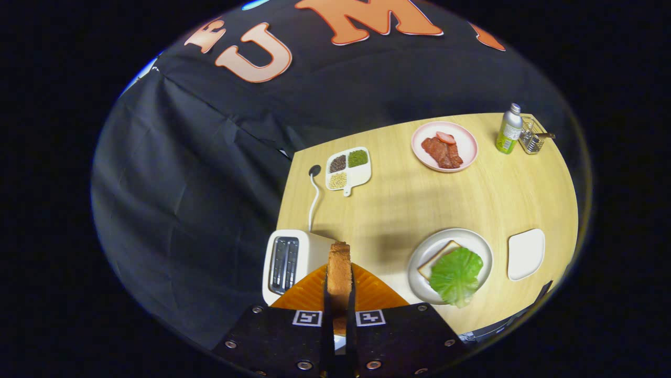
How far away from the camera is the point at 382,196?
457 mm

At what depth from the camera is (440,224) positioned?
0.349 meters

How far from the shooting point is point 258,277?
76.6 cm

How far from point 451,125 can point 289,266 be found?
0.617m

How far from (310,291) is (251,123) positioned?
3.068ft

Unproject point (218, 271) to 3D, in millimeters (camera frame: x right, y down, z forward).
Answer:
(-586, 415, 594)

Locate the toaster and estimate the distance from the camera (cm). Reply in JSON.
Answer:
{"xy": [294, 260], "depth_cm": 30.0}

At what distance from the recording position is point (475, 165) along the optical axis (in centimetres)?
35.3

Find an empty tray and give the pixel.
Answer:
[525,253]

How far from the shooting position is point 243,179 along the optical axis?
838 millimetres

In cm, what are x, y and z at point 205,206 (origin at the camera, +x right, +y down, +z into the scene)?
(-64.3, 5.6, 63.8)

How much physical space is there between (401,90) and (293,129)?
605 millimetres

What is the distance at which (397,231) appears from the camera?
39.4 cm

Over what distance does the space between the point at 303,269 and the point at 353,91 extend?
64.4 cm

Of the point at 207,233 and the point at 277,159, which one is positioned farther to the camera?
the point at 277,159

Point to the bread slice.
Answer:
(339, 273)

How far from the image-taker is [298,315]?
6.1 centimetres

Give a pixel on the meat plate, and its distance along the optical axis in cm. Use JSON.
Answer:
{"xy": [444, 147], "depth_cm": 38.4}

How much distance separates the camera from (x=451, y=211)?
349 mm

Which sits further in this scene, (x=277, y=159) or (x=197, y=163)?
(x=277, y=159)

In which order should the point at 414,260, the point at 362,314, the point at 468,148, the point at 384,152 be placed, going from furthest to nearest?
the point at 384,152
the point at 468,148
the point at 414,260
the point at 362,314
